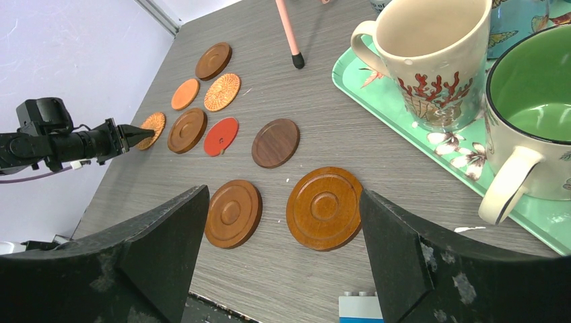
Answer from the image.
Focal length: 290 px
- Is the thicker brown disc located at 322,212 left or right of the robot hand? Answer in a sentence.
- The lateral correction needed for the thicker brown disc located at 322,212 is to the right.
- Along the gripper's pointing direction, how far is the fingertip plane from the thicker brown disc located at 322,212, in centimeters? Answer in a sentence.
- The forward offset of the thicker brown disc located at 322,212 from the gripper's fingertips along the gripper's pointing direction is 10.7 centimeters.
